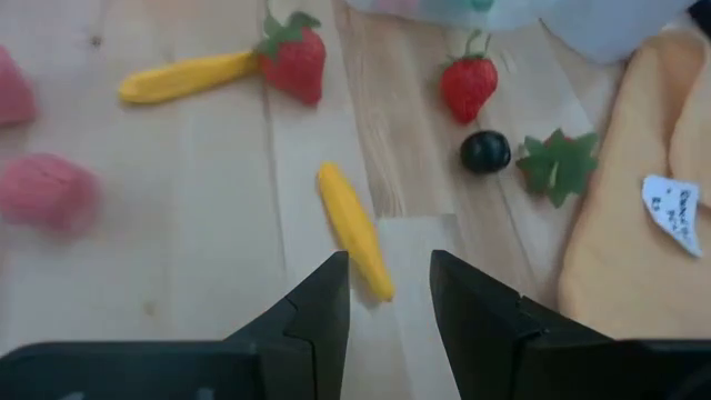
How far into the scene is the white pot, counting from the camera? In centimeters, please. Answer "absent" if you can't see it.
absent
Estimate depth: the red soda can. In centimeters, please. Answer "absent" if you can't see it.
absent
From this vantage point, how far off is the spot at 693,75? In centimeters, please.
approx. 26.6 cm
Is a dark berry visible? (Y/N)
Y
